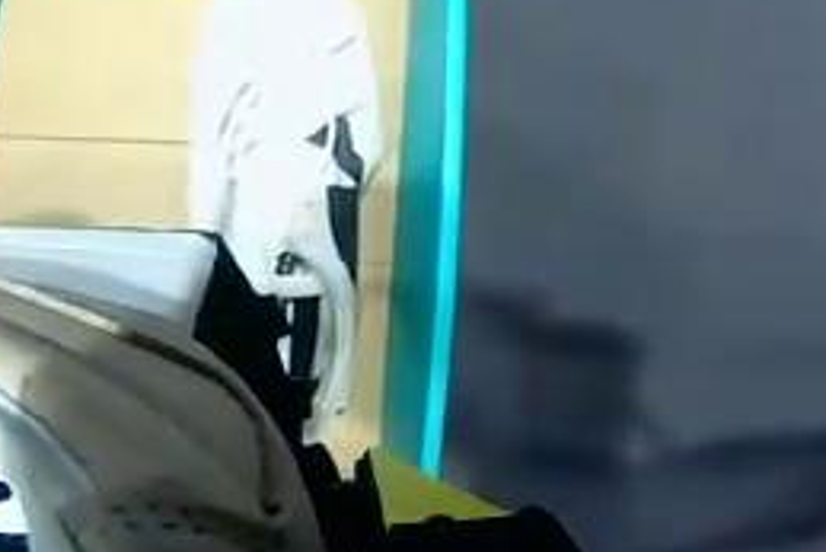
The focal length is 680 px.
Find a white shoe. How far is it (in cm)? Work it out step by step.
Location: (285, 90)
Edge pixels: (189, 183), (364, 188)
Size in the image = sqrt((364 - 189)**2 + (188 - 183)**2) = 175 px
True size ~ 9.0 cm
Depth = focal length * true size / size in the image = 680 * 9.0 / 175 = 35.0 cm
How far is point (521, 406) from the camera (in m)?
0.421
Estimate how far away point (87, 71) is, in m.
0.412
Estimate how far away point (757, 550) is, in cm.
42.3
